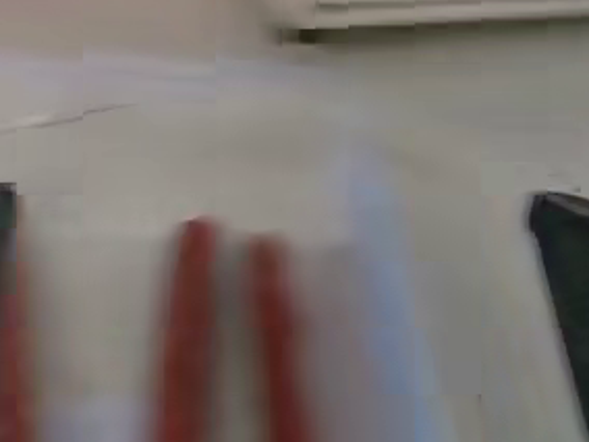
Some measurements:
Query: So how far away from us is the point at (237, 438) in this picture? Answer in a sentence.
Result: That's 20.8 cm.
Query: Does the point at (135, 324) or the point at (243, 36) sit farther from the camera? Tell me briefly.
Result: Probably the point at (243, 36).
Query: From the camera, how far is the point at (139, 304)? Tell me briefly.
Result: Approximately 23.8 cm.
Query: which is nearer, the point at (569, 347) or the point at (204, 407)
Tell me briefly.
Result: Closer: the point at (569, 347)
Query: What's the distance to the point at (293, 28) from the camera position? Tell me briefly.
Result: Looks like 38.3 cm.
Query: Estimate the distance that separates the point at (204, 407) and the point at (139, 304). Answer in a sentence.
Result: They're about 4.2 cm apart.
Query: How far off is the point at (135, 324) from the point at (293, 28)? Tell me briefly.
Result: Best guess: 19.8 cm.
